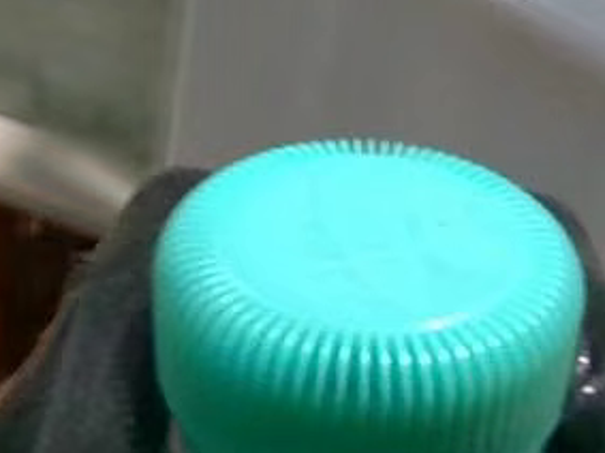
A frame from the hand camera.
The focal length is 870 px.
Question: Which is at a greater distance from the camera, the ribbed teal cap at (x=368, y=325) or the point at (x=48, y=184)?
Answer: The point at (x=48, y=184)

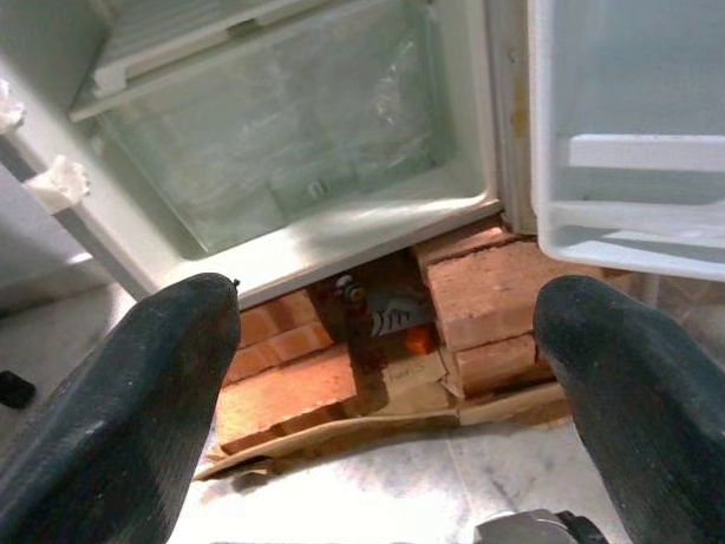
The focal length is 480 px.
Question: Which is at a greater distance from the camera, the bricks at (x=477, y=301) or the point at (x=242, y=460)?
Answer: The point at (x=242, y=460)

